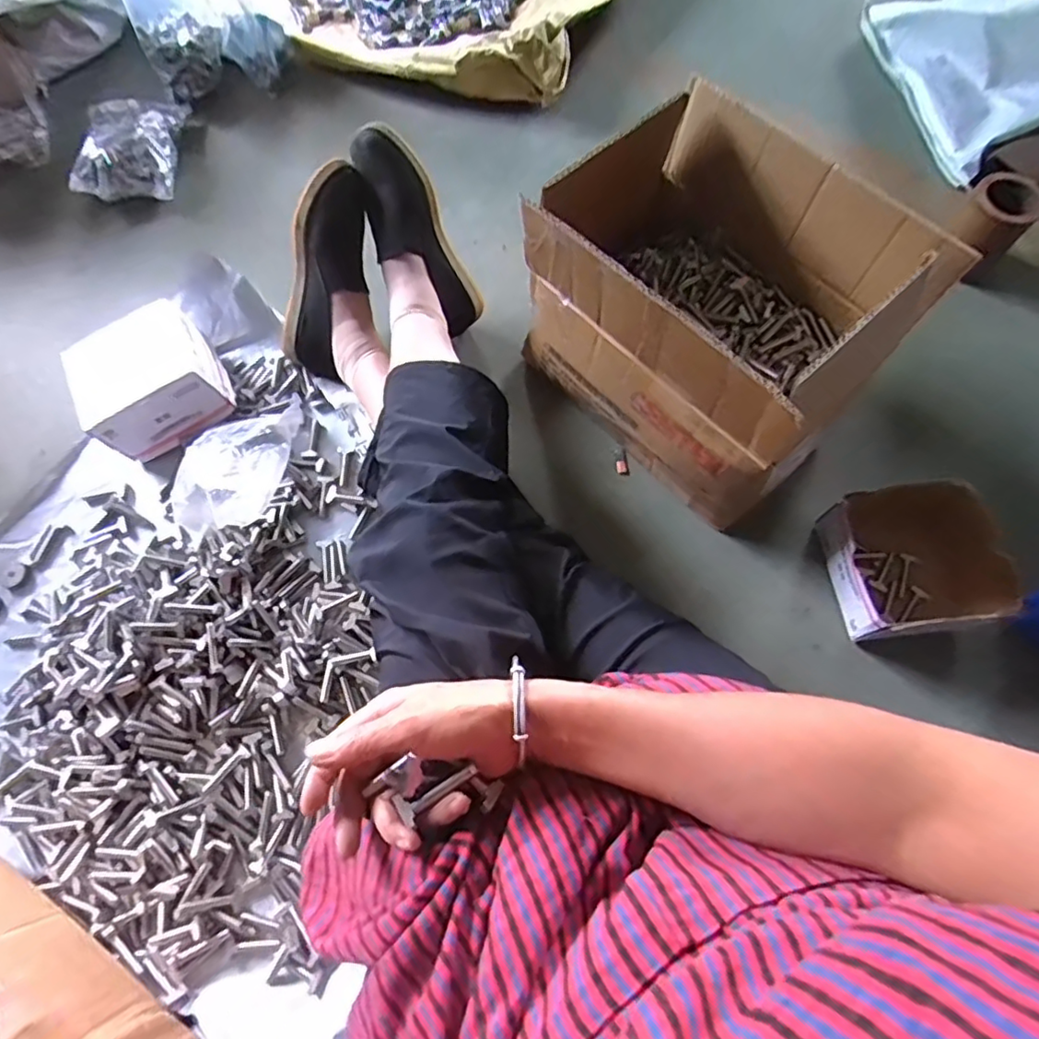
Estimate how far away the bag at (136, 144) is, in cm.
92.2
